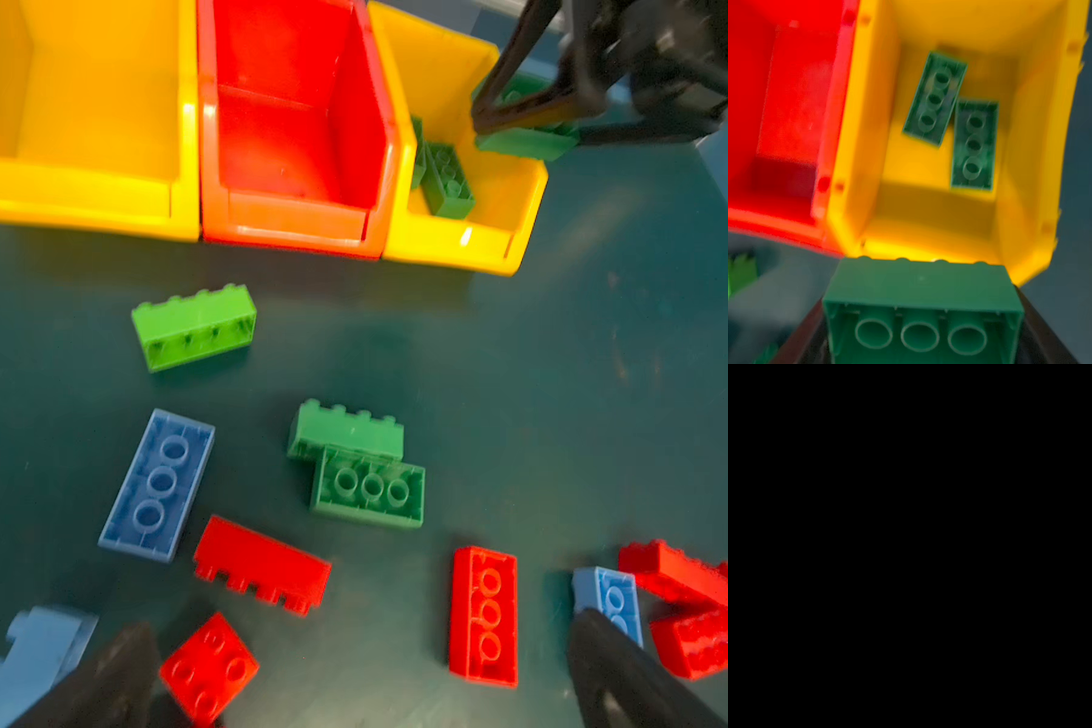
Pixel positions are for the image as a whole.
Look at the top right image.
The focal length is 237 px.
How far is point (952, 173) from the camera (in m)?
0.18
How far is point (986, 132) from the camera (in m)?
0.18
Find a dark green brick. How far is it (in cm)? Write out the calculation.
Pixel: (920, 288)
Endpoints: (825, 309), (1020, 324)
Apparent size = √((1020 - 825)² + (324 - 309)²) = 196 px
Actual size ≈ 6.1 cm
Distance from the camera = focal length × actual size / apparent size = 237 × 6.1 / 196 = 7.4 cm
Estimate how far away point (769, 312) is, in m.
0.22
